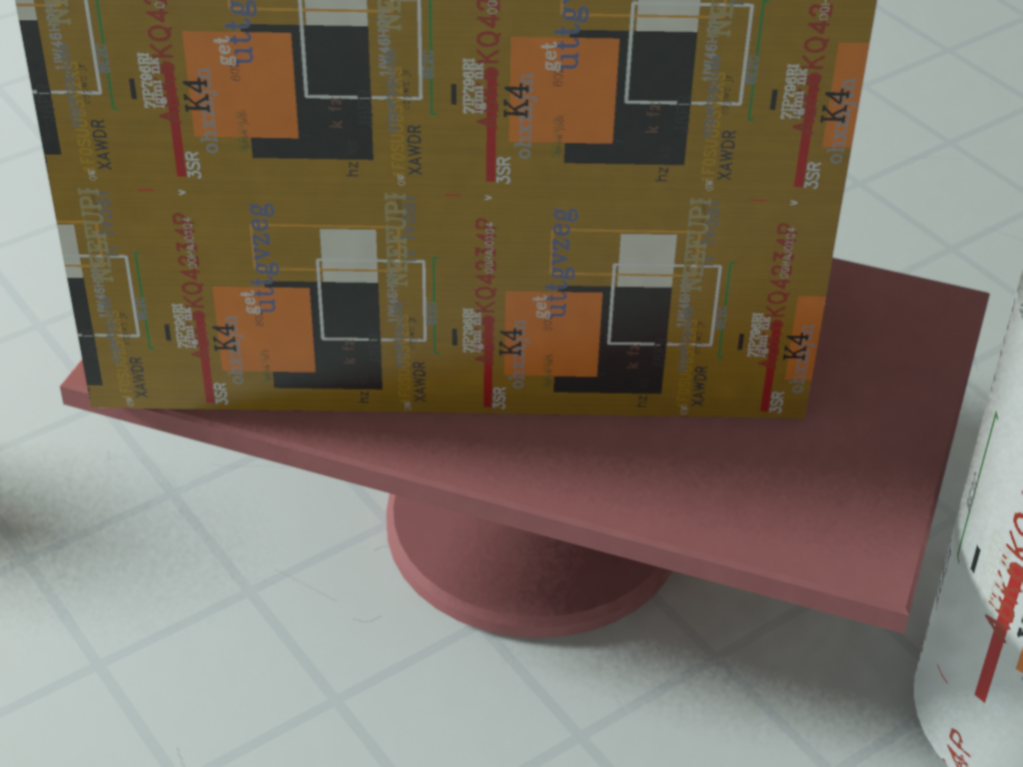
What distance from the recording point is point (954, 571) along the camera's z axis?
1.350 ft

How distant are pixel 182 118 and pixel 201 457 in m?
0.16

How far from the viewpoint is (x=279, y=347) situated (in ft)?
1.36

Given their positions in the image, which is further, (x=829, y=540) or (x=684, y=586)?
(x=684, y=586)

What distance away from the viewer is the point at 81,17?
1.170 ft

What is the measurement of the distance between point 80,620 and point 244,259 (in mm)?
126

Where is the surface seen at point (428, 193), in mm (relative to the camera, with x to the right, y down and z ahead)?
(-18, -40, 385)

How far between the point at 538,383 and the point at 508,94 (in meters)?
0.08

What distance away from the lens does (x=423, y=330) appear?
1.346 ft

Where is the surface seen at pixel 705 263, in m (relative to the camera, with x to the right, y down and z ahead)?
(0.042, -0.026, 0.397)

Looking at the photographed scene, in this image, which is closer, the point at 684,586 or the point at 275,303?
the point at 275,303

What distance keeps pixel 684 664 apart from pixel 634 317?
0.10m

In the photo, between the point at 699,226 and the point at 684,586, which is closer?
the point at 699,226

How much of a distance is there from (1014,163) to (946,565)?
9.87 inches

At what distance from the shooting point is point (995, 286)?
579mm

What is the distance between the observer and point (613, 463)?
1.369ft

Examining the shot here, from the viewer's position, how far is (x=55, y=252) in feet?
1.91

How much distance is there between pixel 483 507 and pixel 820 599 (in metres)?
0.08

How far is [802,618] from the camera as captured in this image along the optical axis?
0.47 metres

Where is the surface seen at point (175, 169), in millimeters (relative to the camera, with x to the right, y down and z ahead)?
(-70, -45, 381)

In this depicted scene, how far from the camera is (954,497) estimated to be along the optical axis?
0.51 metres
